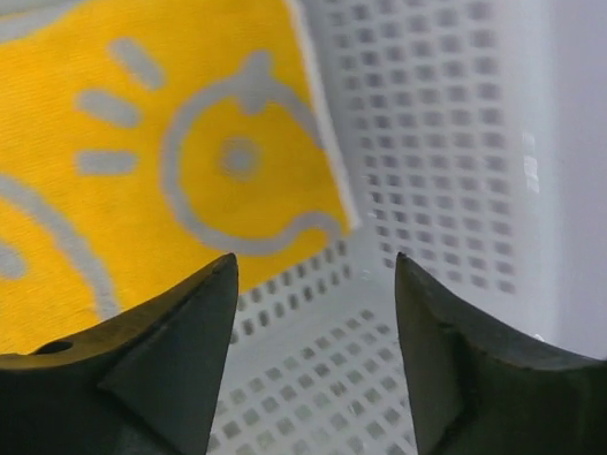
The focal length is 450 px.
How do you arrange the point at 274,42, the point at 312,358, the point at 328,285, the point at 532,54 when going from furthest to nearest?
the point at 328,285 → the point at 312,358 → the point at 274,42 → the point at 532,54

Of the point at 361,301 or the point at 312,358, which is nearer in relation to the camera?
the point at 312,358

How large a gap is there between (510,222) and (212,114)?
0.447 feet

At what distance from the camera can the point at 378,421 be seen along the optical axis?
0.677ft

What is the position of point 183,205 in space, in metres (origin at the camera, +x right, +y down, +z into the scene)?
(-0.049, -0.009, 0.189)

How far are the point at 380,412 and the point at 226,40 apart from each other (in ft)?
0.580

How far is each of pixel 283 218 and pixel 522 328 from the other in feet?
0.409

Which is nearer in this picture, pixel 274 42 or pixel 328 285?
pixel 274 42

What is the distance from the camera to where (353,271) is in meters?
0.270

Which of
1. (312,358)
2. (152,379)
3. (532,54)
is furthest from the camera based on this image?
(312,358)

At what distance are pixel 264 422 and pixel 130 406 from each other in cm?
15.4

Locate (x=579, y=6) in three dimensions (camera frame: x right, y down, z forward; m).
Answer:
(0.104, -0.083, 0.160)

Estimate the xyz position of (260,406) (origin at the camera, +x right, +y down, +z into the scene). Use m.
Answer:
(-0.020, 0.086, 0.223)

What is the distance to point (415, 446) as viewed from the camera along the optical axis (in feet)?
0.642

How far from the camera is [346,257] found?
26.5cm

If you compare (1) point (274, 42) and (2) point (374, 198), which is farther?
(2) point (374, 198)

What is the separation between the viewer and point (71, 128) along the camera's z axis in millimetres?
164

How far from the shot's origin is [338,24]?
21.4 centimetres

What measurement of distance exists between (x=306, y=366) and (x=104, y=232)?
12.1cm

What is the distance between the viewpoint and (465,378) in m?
0.070

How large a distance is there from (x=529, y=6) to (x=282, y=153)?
0.115m

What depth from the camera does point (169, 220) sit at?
188 mm

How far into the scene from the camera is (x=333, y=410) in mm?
214
